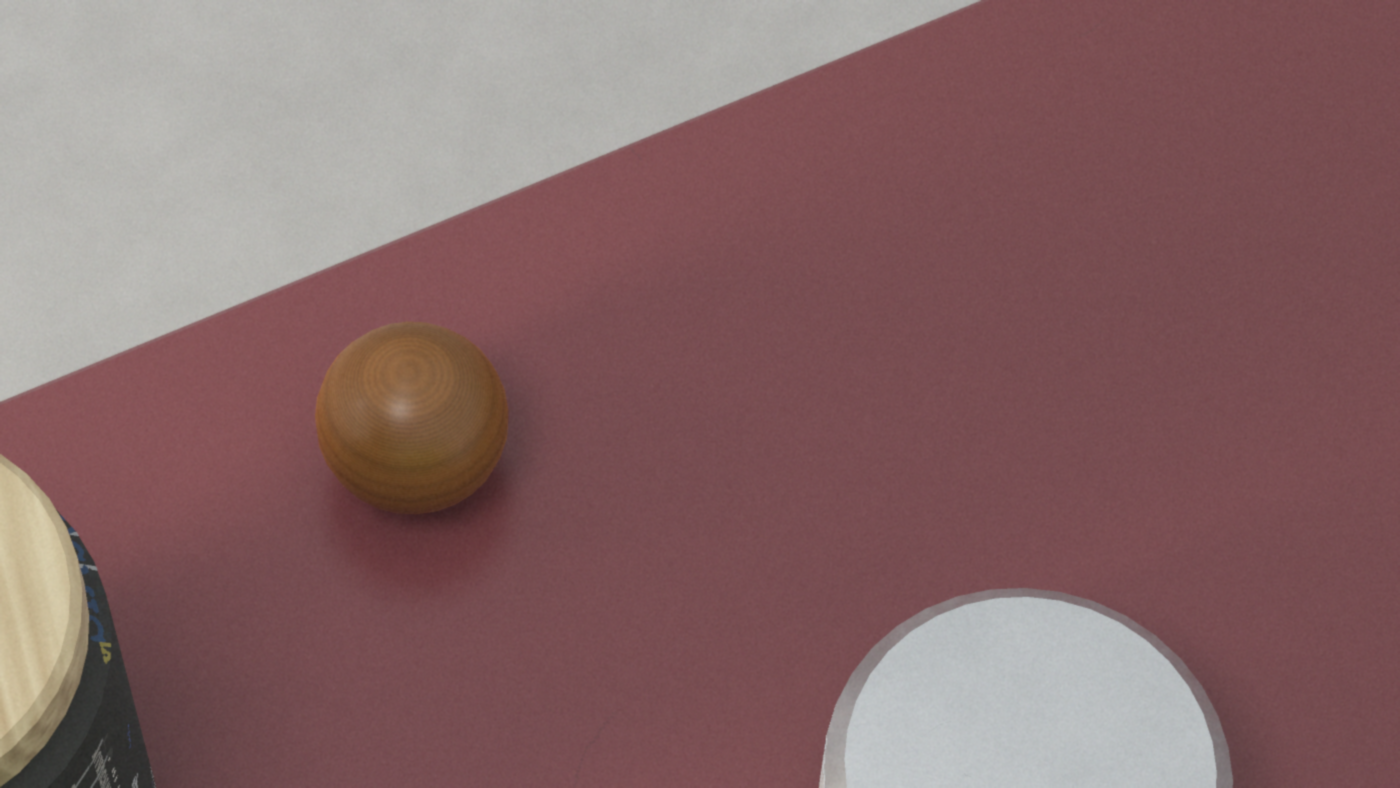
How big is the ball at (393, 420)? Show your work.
Real size ≈ 4.2 cm
Edge pixels: (317, 431), (507, 404)
Apparent size = sqrt((507 - 317)^2 + (431 - 404)^2) = 192 px
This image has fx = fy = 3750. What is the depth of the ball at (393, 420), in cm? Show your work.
Distance from the camera = focal length * real size / apparent size = 3750 * 4.2 / 192 = 82.0 cm
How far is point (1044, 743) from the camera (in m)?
0.777
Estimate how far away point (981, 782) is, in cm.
77.3
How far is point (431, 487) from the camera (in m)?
0.811
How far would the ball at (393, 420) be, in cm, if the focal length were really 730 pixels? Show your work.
Distance from the camera = focal length * real size / apparent size = 730 * 4.2 / 192 = 16.0 cm
